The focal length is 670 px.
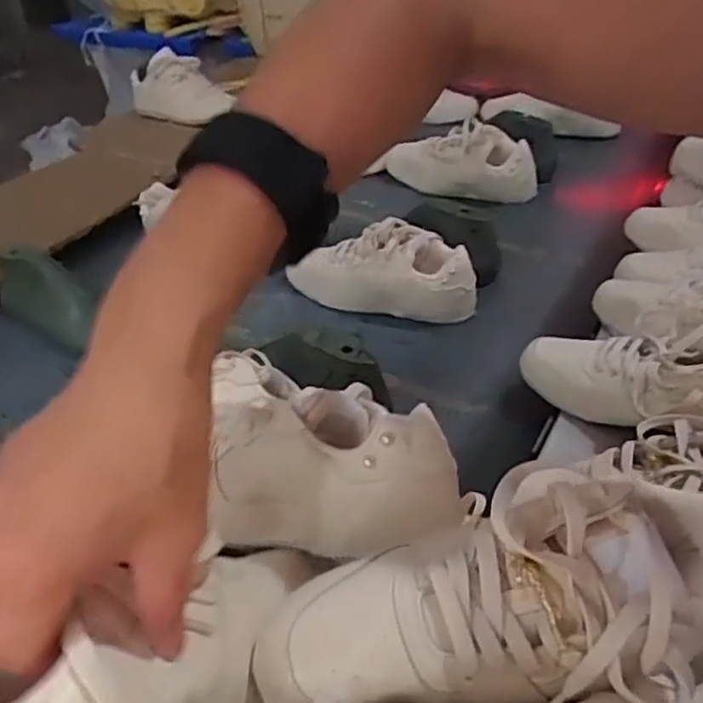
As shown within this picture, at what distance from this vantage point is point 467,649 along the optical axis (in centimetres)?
28.9

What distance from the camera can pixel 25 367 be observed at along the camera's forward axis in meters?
0.851

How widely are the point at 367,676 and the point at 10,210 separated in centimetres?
130.8

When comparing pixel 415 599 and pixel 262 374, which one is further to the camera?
pixel 262 374

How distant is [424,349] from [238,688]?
0.540 m

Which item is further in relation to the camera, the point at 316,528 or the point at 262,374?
the point at 262,374

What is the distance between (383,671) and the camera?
0.287 metres

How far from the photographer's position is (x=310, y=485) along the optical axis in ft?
1.254

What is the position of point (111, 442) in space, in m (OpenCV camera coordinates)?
(-0.076, 0.029, 0.213)

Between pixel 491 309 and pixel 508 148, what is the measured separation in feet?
1.192

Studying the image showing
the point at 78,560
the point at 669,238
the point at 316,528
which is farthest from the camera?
the point at 669,238

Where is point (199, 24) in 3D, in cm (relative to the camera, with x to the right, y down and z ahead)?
(-54.3, -116.9, 238.8)

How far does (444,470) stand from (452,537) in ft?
0.208

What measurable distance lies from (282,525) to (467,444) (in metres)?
0.333

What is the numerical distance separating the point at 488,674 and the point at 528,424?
420 mm

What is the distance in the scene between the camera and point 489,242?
0.879m

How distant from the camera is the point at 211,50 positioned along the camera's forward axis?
6.609 feet

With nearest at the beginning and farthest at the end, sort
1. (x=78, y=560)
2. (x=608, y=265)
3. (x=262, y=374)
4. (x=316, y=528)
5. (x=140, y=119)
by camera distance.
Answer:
(x=78, y=560) < (x=316, y=528) < (x=262, y=374) < (x=608, y=265) < (x=140, y=119)

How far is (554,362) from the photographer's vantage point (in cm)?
64.1

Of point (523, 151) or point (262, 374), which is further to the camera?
point (523, 151)

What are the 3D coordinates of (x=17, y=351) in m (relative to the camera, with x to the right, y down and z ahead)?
(-0.423, -0.001, 0.847)

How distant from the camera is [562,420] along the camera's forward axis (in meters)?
0.650

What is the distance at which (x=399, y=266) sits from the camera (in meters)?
0.821
